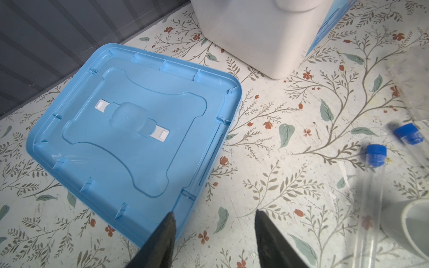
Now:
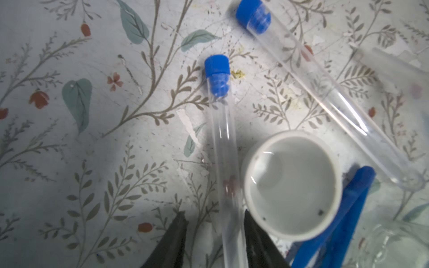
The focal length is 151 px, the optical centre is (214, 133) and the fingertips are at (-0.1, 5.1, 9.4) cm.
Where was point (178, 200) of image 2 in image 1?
[325, 209]
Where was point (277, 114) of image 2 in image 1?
[413, 195]
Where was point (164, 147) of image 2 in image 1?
[324, 176]
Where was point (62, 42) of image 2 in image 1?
[287, 107]
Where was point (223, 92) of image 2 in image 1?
[380, 164]
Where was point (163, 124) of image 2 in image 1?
[328, 164]
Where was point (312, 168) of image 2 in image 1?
out of view
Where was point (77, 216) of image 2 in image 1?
[264, 185]
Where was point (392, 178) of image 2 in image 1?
out of view
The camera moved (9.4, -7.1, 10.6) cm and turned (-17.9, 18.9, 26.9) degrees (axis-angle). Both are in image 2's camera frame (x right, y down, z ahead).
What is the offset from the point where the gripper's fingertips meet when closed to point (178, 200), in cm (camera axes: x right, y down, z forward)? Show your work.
In image 1: (325, 209)
Lens distortion: small
With the camera's turn undone = (325, 209) rotated by (17.9, -18.9, -26.9) degrees = (266, 115)
Parallax in x = 266 − 178 = 88 px
Pixels from centre = 266 − 214 = 52 px
Depth = (focal length × move right − pixels from centre × move ahead) / parallax = (151 × 9.4 − 52 × 10.6) / 88 = (1419.4 − 551.2) / 88 = 868.2 / 88 = 9.9 cm
Right of the camera ≈ -2.4 cm
Down from the camera ≈ 4.1 cm
Offset = (right, down, depth) − fingertips = (-2.4, 4.1, 9.9) − (-0.1, 5.1, 9.4) = (-2.3, -1.0, 0.5) cm
Between the fingers? maybe
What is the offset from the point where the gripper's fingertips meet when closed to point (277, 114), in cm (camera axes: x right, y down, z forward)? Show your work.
In image 1: (413, 195)
Lens distortion: small, but non-square pixels can throw off triangulation
Depth by eye ≈ 10.5 cm
Right of the camera = (x − centre x) × depth / focal length = (277 − 214) × 10.5 / 151 = 4.4 cm
Down from the camera = (y − centre y) × depth / focal length = (114 − 133) × 10.5 / 151 = -1.3 cm
Offset = (right, down, depth) − fingertips = (4.4, -1.3, 10.5) − (-0.1, 5.1, 9.4) = (4.5, -6.4, 1.1) cm
Between the fingers? no
